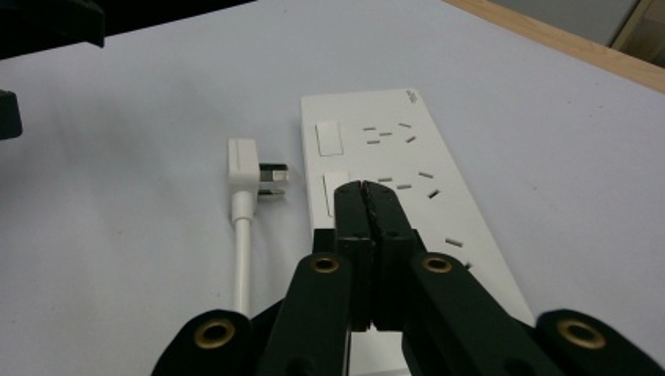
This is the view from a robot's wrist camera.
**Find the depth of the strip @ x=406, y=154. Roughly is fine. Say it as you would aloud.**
One hundred ninety-eight millimetres.

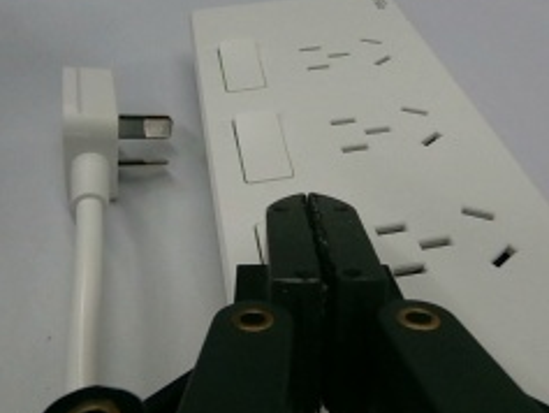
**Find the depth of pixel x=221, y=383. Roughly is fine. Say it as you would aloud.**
Fifty-eight millimetres.

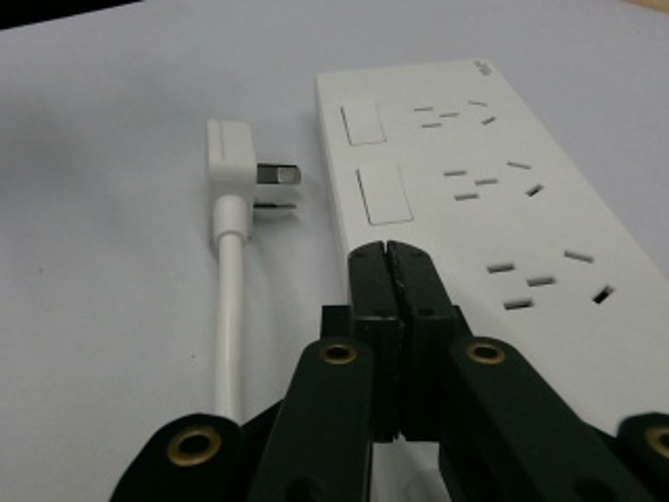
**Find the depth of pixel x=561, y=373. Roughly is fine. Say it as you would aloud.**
One hundred three millimetres.

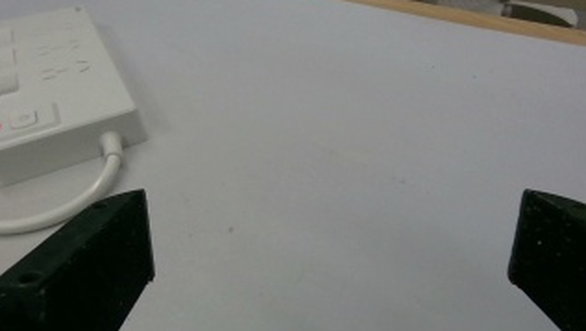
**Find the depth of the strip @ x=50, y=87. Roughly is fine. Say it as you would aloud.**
Two hundred sixty-two millimetres.

